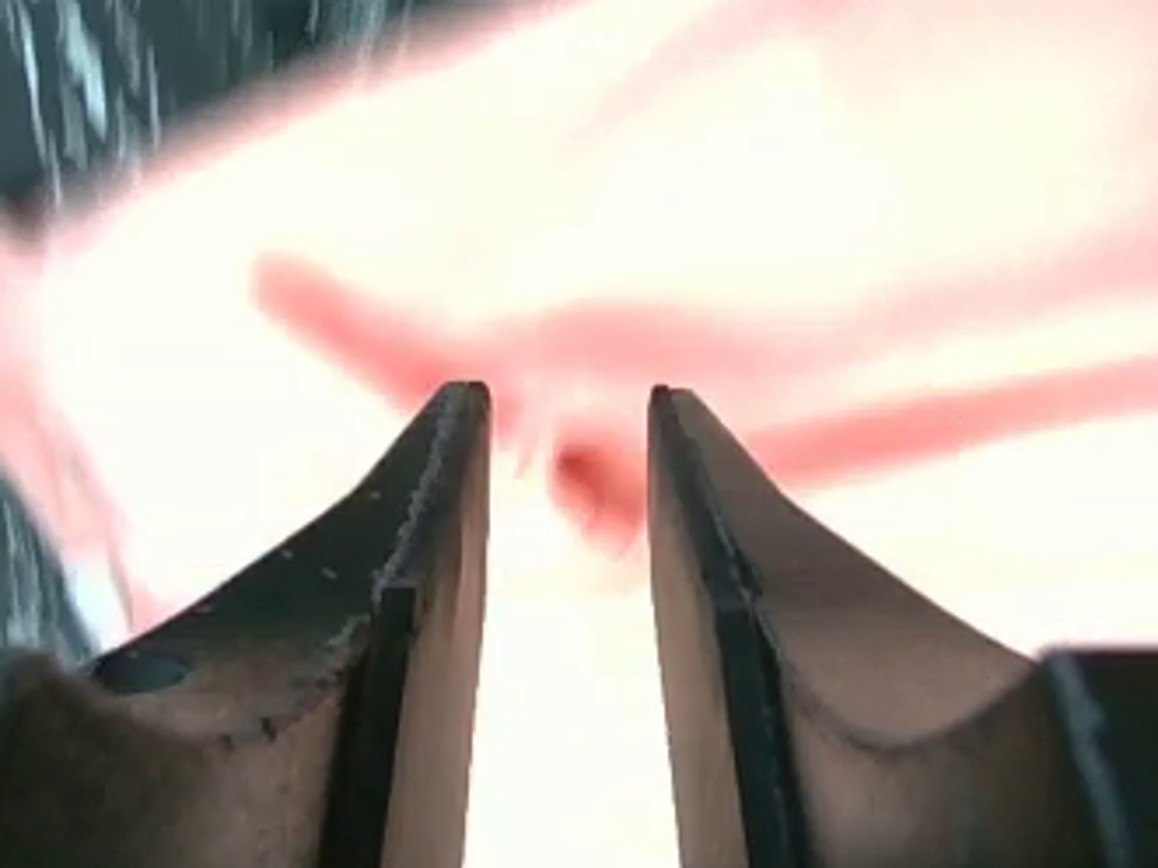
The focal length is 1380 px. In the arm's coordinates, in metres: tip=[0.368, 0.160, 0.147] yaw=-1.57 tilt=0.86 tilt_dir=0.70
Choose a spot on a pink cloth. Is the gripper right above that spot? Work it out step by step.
Pink cloth: at (1138, 166)
Spot straight below the gripper: (990, 208)
Offset right in the image ≈ 0.024 m
Offset up in the image ≈ 0.011 m
Image right, in the arm's axes = (cos(yaw), sin(yaw)) = (cos(-1.57), sin(-1.57)) = (0.001, -1.000)
Image up, in the arm's axes = (-sin(yaw), cos(yaw)) = (1.000, 0.001)
Move = offset right × image right + offset up × image up = 0.024 × (0.001, -1.000) + 0.011 × (1.000, 0.001) = (0.011, -0.024) m
New position = tip + move = (0.368, 0.160) + (0.011, -0.024) = (0.379, 0.136) m
Distance to move = √(0.011² + (-0.024)²) = 0.026 m
Lined up (within 0.02 m)? 0.026 ≥ 0.02, so no
